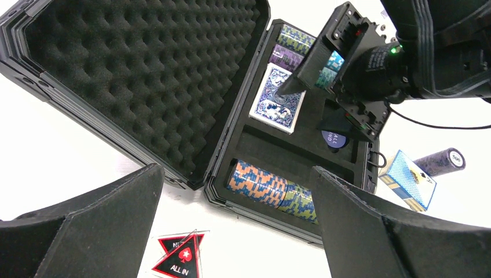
Prompt: Is the TCP nearer the blue card deck seen at (275, 109) or the purple roll seen at (287, 59)?
Response: The blue card deck.

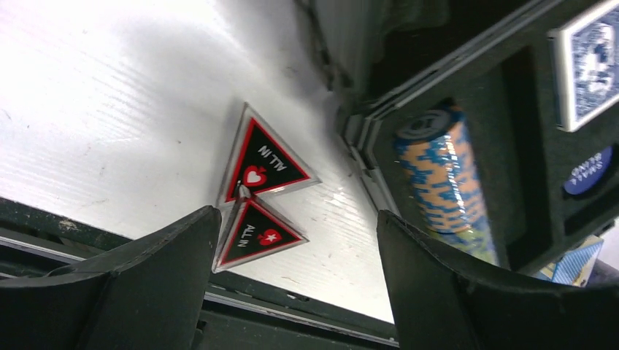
Prompt: Is the TCP nearer the blue card deck seen at (585, 43) or the blue round button seen at (587, 173)?
Response: The blue card deck.

